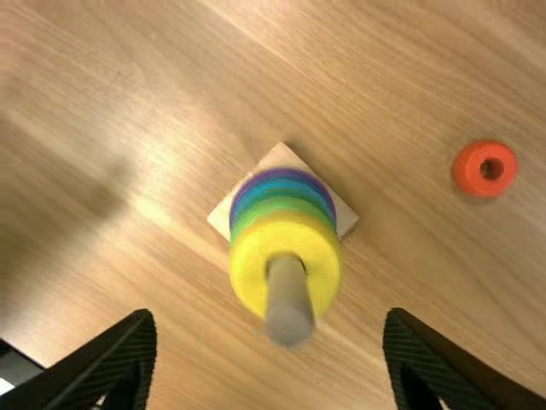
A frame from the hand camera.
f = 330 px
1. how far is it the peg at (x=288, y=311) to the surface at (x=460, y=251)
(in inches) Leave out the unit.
9.3
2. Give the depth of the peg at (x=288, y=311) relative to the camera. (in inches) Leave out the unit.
3.6
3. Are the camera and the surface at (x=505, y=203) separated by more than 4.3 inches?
Yes
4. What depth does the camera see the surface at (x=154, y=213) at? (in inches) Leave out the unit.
10.9
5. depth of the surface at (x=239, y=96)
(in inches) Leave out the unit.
10.3
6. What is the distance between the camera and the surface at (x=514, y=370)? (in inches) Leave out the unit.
11.2
